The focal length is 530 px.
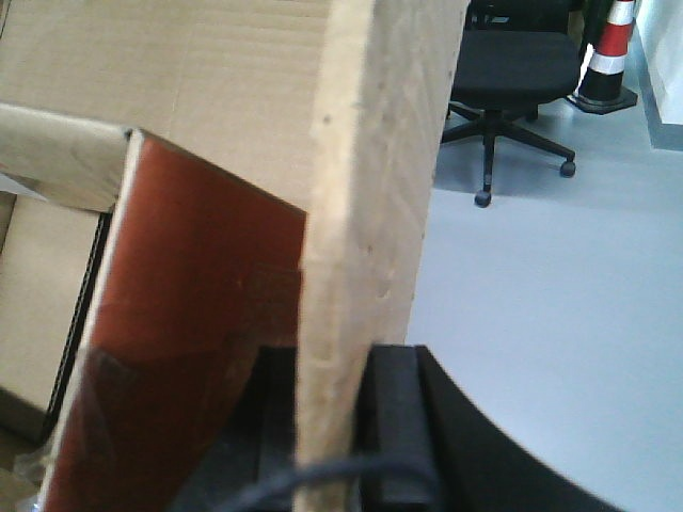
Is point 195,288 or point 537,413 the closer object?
point 195,288

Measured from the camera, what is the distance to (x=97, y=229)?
301 millimetres

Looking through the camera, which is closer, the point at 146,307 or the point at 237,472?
the point at 237,472

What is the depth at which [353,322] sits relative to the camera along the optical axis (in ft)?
0.296

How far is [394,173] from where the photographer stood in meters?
0.116

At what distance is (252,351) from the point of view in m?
0.205

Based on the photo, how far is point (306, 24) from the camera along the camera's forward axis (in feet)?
0.955

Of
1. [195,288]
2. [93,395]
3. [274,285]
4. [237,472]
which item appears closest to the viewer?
[237,472]

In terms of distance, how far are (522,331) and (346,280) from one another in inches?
42.50

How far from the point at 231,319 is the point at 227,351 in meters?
0.013

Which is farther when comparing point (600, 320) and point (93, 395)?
point (600, 320)

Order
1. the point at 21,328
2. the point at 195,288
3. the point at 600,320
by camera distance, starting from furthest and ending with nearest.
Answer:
the point at 600,320 > the point at 21,328 > the point at 195,288

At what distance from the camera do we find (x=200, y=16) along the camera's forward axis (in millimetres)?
314

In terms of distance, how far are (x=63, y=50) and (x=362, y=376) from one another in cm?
32.9

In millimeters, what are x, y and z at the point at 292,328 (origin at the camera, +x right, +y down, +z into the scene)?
(-21, 39, 233)

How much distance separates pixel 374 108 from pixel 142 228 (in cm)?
8.3

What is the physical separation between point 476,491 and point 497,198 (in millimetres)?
1184

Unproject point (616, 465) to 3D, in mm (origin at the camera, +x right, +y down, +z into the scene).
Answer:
(558, 460, 1085)

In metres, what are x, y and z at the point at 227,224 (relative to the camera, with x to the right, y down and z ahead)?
(-0.038, -0.005, 0.178)

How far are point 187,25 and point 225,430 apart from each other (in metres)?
0.288

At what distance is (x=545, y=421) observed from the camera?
1.092m

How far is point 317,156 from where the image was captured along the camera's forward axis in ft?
0.278

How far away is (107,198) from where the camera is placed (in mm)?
246
